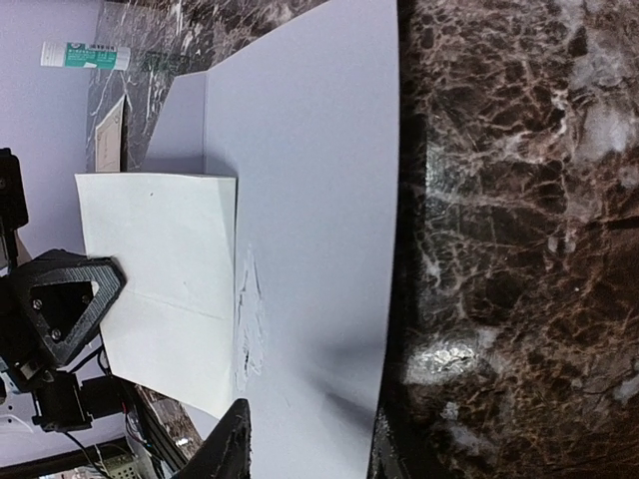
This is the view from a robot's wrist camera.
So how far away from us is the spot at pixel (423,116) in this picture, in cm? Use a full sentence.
The spot at pixel (423,116) lies at roughly 7.6 cm from the camera.
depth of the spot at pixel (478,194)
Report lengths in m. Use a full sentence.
The spot at pixel (478,194) lies at roughly 0.069 m from the camera.
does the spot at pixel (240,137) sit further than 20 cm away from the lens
no
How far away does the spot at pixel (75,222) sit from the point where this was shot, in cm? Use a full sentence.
In camera coordinates, the spot at pixel (75,222) has a depth of 54.3 cm.
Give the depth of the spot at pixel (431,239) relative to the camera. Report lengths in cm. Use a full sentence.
The range from the camera to the spot at pixel (431,239) is 7.9 cm.
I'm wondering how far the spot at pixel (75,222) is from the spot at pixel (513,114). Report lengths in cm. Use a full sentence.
Measured in 3D, the distance from the spot at pixel (513,114) to the spot at pixel (75,222) is 68.6 cm.
